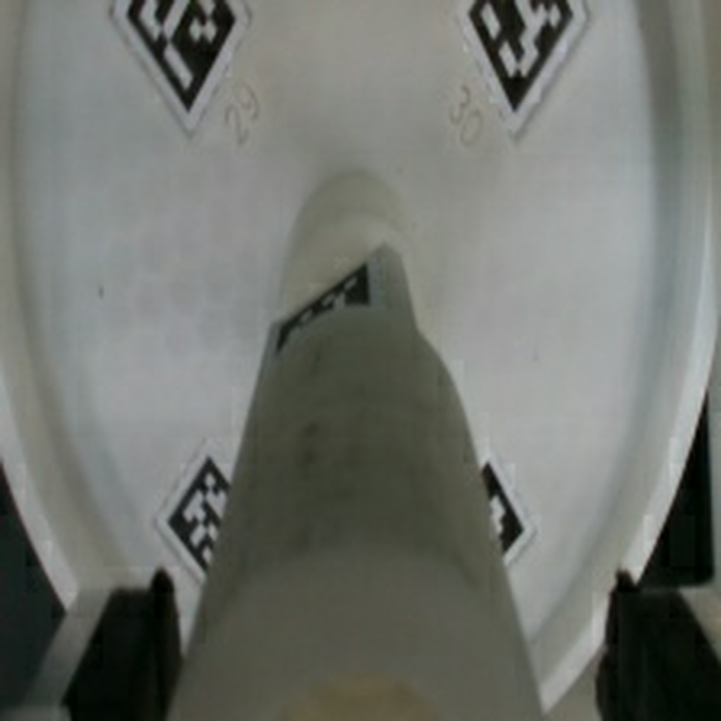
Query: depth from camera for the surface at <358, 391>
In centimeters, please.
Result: 7.0 cm
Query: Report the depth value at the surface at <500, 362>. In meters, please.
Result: 0.157 m
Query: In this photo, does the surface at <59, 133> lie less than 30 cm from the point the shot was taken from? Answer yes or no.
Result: yes
